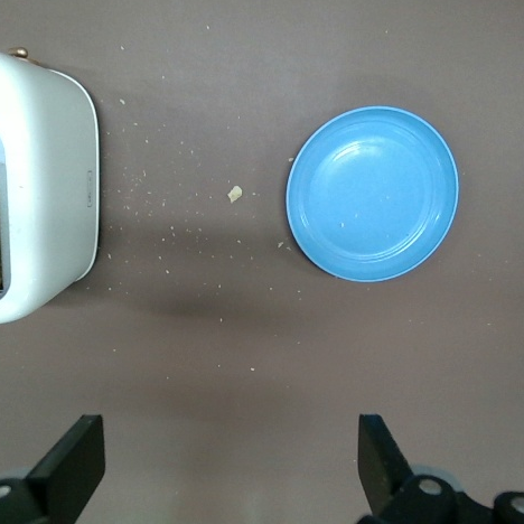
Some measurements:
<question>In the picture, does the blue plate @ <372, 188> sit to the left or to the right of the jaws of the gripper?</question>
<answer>right</answer>
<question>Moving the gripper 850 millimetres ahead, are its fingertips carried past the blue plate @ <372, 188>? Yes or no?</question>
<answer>yes</answer>
